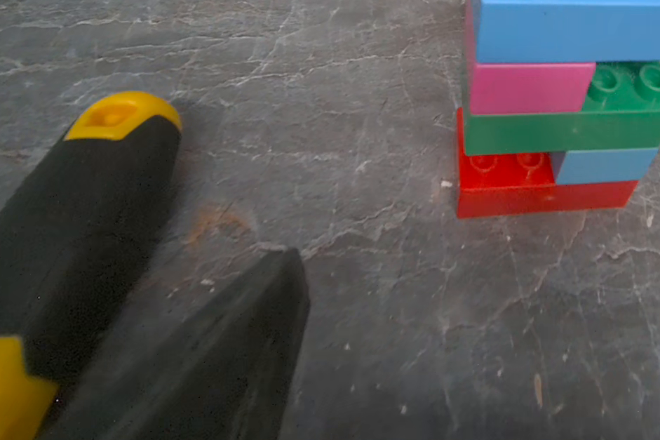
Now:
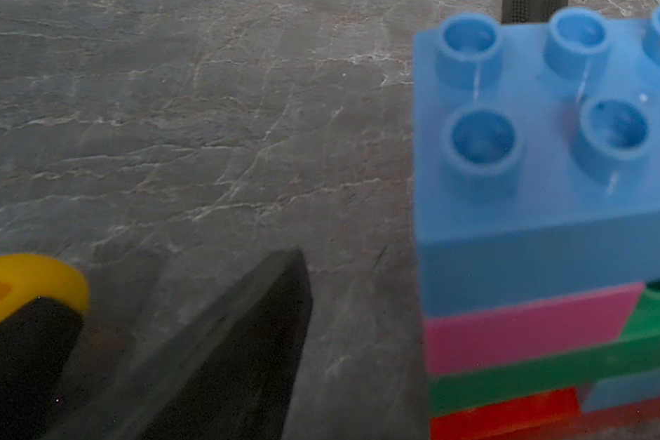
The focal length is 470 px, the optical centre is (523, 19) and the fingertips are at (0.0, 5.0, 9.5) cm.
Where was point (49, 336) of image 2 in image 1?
[167, 140]
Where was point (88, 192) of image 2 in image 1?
[145, 70]
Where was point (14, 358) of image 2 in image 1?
[151, 148]
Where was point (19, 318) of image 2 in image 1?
[148, 126]
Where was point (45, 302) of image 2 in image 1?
[160, 118]
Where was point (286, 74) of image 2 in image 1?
out of view
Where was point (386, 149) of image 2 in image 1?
[378, 36]
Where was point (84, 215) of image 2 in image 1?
[148, 85]
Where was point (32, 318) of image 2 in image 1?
[154, 128]
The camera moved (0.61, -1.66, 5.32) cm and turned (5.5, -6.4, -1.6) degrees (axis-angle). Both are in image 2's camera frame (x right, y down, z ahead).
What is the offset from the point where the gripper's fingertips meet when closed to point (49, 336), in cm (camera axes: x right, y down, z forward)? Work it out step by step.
Same point in image 1: (167, 140)
Lens distortion: small
With the camera's turn undone = (167, 140) rotated by (-5.5, 6.4, 1.6) degrees = (232, 170)
Disparity in x = 232 - 49 = 183 px
Pixels from centre = 232 - 523 = -291 px
Depth = (focal length · move right - pixels from centre · move ahead) / disparity = (470 · 0.61 - (-291) · 5.32) / 183 = (286.7 - (-1548.12)) / 183 = 1834.82 / 183 = 10.0 cm
Right of the camera ≈ -10.1 cm
Down from the camera ≈ 6.3 cm
Offset = (right, down, depth) - fingertips = (-10.1, 6.3, 10.0) - (0.0, 5.0, 9.5) = (-10.1, 1.3, 0.5) cm
Between the fingers? no
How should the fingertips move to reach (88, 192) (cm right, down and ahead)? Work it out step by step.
Same point in image 1: (145, 70)
Lens distortion: small
With the camera's turn undone = (145, 70) rotated by (-5.5, 6.4, 1.6) degrees = (219, 101)
Disparity in x = 219 - 88 = 131 px
Pixels from centre = 219 - 523 = -304 px
Depth = (focal length · move right - pixels from centre · move ahead) / disparity = (470 · 0.61 - (-304) · 5.32) / 131 = (286.7 - (-1617.28)) / 131 = 1903.98 / 131 = 14.5 cm
Right of the camera ≈ -13.5 cm
Down from the camera ≈ 5.1 cm
Offset = (right, down, depth) - fingertips = (-13.5, 5.1, 14.5) - (0.0, 5.0, 9.5) = (-13.5, 0.1, 5.0) cm
Between the fingers? no
